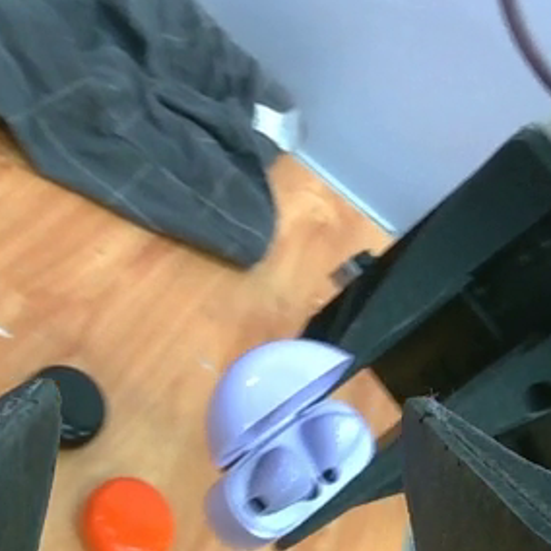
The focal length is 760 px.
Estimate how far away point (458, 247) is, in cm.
20.7
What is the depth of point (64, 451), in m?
0.412
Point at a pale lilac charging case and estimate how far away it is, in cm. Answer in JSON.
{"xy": [286, 447], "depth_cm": 18.4}
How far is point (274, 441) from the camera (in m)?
0.184
